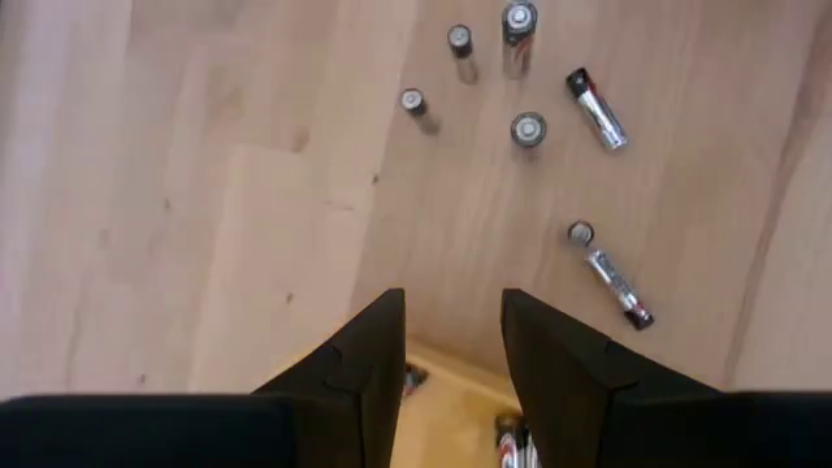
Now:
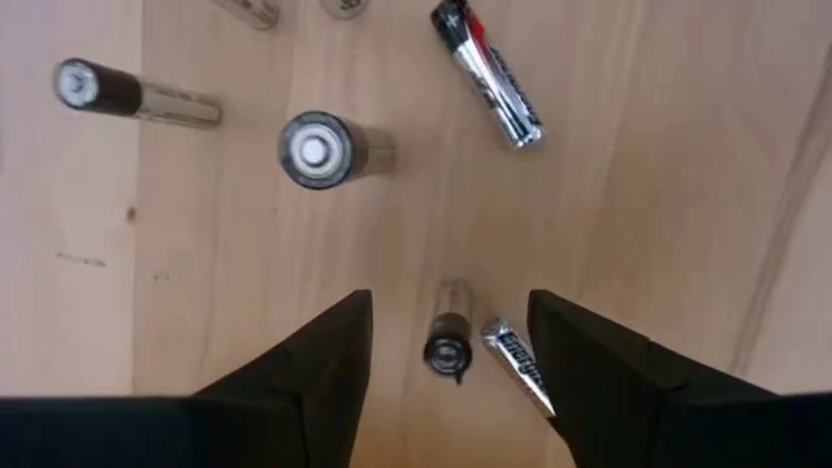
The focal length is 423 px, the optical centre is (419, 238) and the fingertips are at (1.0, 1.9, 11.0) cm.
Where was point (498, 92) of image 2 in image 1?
[603, 119]
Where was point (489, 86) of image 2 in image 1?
[598, 116]
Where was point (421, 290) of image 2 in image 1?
[548, 233]
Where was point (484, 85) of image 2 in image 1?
[595, 115]
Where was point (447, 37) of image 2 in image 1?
[575, 89]
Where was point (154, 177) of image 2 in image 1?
[393, 159]
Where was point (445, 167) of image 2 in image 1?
[567, 161]
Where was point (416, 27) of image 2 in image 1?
[556, 85]
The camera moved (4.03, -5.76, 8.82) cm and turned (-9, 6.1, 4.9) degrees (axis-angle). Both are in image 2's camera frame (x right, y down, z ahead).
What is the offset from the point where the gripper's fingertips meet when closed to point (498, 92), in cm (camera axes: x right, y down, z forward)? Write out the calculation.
Same point in image 1: (603, 119)
Lens distortion: small
Without the rotation = (603, 119) rotated by (9, -6.1, -4.9) degrees = (547, 36)
Parallax in y = 36 - 92 = -56 px
Pixels from centre = 36 - 238 = -202 px
Depth = (focal length · move down - pixels from centre · move ahead) / parallax = (423 · (-5.76) - (-202) · 8.82) / (-56) = (-2436.48 - (-1781.64)) / (-56) = -654.84 / (-56) = 11.7 cm
Right of the camera = (x - centre x) · depth / focal length = (498 - 419) · 11.7 / 423 = 2.2 cm
Down from the camera = (y - centre y) · depth / focal length = (92 - 238) · 11.7 / 423 = -4.0 cm
Offset = (right, down, depth) - fingertips = (2.2, -4.0, 11.7) - (1.0, 1.9, 11.0) = (1.2, -5.9, 0.7) cm
Would the fingertips close on that exact spot? no
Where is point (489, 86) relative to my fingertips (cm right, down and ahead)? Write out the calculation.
Same point in image 1: (598, 116)
Lens distortion: small
Without the rotation = (598, 116) rotated by (9, -6.1, -4.9) degrees = (542, 33)
Parallax in x = 542 - 489 = 53 px
Pixels from centre = 542 - 419 = 123 px
Depth = (focal length · move right - pixels from centre · move ahead) / parallax = (423 · 4.03 - 123 · 8.82) / 53 = (1704.69 - 1084.86) / 53 = 619.83 / 53 = 11.7 cm
Right of the camera = (x - centre x) · depth / focal length = (489 - 419) · 11.7 / 423 = 1.9 cm
Down from the camera = (y - centre y) · depth / focal length = (86 - 238) · 11.7 / 423 = -4.2 cm
Offset = (right, down, depth) - fingertips = (1.9, -4.2, 11.7) - (1.0, 1.9, 11.0) = (0.9, -6.1, 0.7) cm
Would the fingertips close on that exact spot? no
